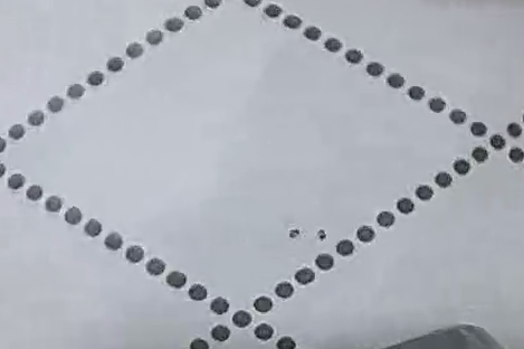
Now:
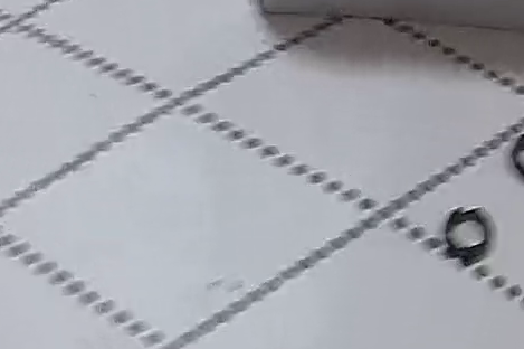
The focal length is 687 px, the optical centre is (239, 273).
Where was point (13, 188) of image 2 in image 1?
[21, 114]
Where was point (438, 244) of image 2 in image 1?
out of view
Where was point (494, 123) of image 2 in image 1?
out of view
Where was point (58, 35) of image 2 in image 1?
out of view
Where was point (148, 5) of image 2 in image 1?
out of view
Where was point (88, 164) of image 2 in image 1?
[119, 75]
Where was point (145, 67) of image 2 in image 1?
out of view
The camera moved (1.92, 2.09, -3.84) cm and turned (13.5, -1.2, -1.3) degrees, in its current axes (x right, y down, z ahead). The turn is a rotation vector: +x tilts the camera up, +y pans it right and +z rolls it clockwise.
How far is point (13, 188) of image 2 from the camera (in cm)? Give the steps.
Match in image 1: (21, 114)
Lens distortion: too large to triangulate
Depth by eye ~ 17.8 cm
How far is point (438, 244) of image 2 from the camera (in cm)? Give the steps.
Match in image 1: out of view, so can't triangulate
Depth by eye ~ 16.9 cm
